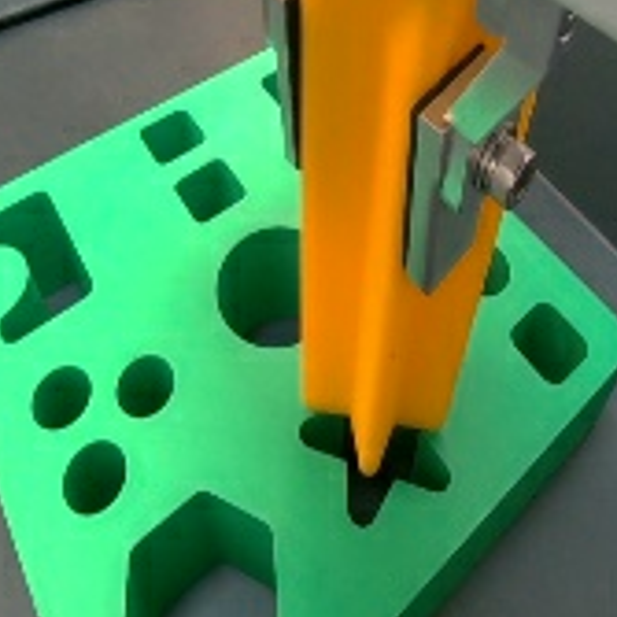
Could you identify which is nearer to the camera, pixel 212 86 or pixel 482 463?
pixel 482 463

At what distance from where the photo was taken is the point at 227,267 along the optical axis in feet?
0.863

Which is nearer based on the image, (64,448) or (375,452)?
(375,452)

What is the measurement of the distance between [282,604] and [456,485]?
0.224 ft

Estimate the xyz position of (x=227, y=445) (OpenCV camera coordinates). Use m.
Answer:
(-0.030, 0.038, 0.215)

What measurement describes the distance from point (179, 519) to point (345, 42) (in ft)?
0.464

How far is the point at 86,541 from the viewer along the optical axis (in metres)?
0.199

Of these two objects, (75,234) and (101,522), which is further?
(75,234)

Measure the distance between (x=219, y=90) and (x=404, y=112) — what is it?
22.0 centimetres

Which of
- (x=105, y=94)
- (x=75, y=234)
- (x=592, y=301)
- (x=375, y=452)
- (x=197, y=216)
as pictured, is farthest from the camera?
(x=105, y=94)

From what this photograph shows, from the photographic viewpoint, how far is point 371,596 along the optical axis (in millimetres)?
188

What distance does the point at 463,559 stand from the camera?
0.214 meters

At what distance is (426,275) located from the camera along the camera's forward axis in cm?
13.1

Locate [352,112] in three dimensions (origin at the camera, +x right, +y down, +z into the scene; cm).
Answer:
(1.0, -3.3, 12.9)

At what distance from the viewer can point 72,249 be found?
27.8 centimetres

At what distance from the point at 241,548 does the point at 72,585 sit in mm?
61

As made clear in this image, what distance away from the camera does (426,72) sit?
0.113 metres

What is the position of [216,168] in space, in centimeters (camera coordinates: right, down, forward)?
(-4.6, -5.3, 29.4)

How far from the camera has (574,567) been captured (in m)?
0.239

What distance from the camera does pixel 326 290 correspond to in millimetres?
166

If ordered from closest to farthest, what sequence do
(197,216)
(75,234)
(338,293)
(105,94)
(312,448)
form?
(338,293) → (312,448) → (75,234) → (197,216) → (105,94)

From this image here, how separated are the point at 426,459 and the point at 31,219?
8.13 inches

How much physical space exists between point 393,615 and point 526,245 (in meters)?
0.144
